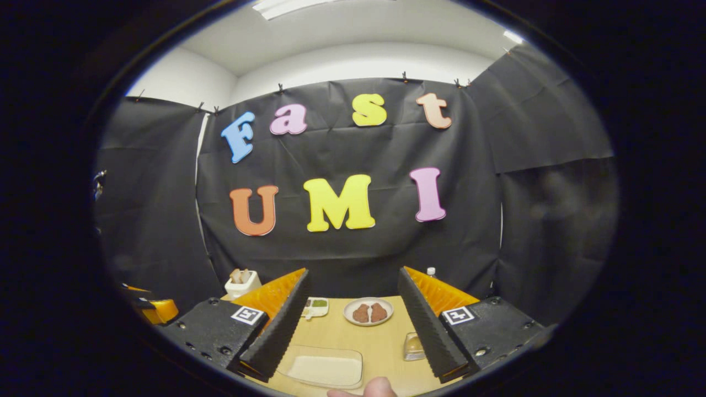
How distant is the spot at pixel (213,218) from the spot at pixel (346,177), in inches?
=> About 33.4 in
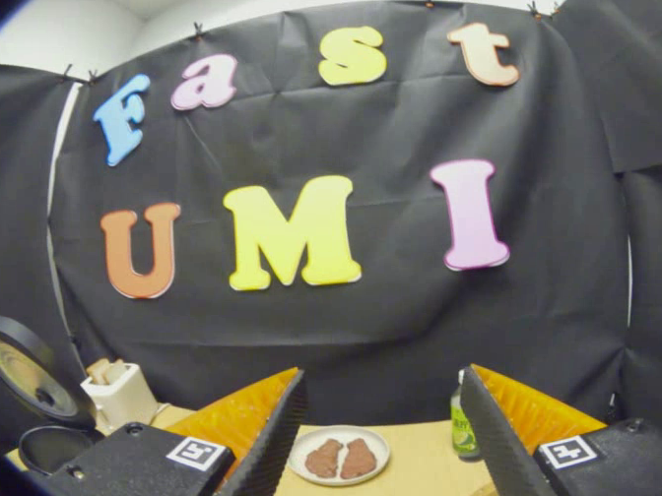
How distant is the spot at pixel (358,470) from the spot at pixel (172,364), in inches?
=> About 25.5 in
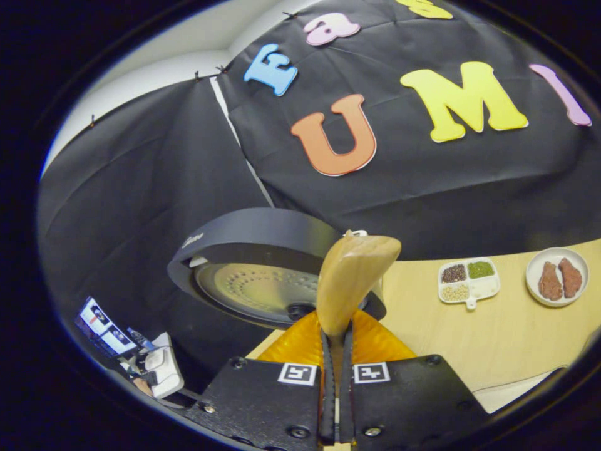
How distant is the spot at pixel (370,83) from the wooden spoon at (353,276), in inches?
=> About 27.7 in
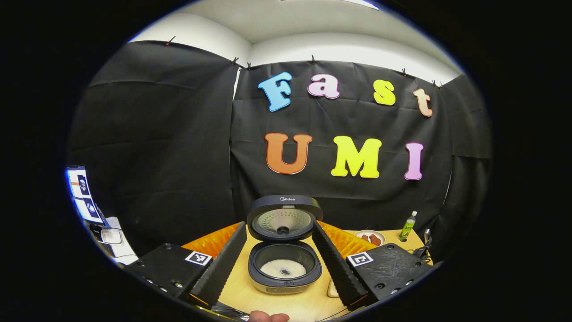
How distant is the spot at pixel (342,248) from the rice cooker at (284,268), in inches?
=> About 18.1 in
